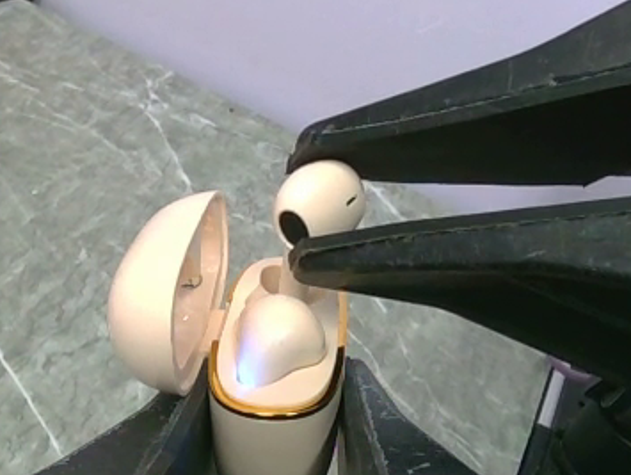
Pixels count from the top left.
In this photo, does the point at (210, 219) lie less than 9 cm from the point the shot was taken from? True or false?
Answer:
false
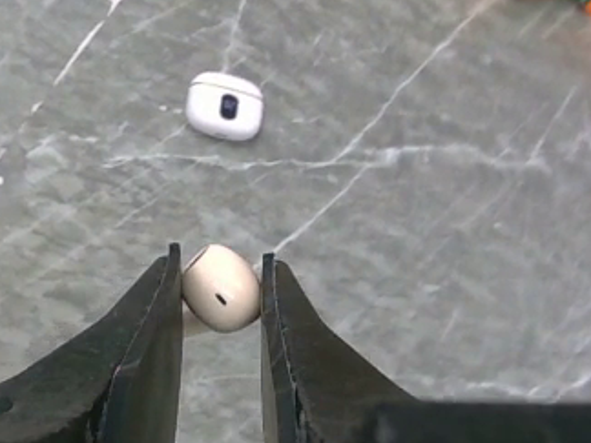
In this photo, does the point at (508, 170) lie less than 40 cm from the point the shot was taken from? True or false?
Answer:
false
